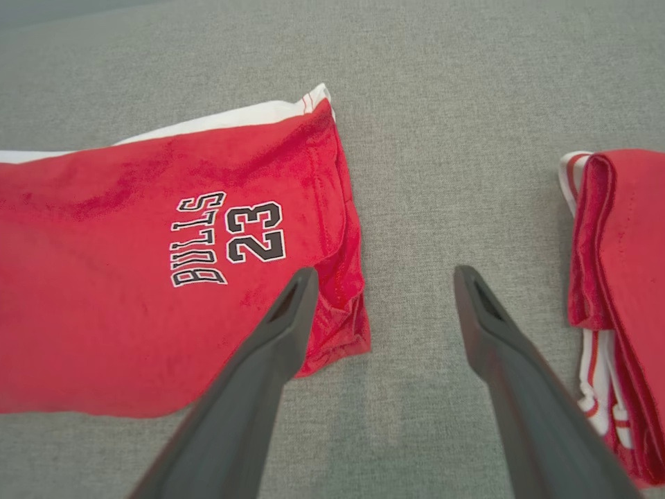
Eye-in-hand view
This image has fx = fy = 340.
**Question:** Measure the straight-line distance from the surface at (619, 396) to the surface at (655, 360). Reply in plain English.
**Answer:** roughly 24 mm

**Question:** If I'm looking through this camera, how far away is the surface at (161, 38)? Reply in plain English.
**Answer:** The camera is 292 mm from the surface at (161, 38).

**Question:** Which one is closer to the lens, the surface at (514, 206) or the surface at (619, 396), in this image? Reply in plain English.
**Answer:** The surface at (619, 396) is closest.

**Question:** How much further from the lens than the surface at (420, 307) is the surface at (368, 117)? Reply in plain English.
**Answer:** Roughly 44 mm.

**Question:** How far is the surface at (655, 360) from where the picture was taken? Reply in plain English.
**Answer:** 131 mm, roughly.

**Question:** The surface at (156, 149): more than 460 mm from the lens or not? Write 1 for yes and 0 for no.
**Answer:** 0

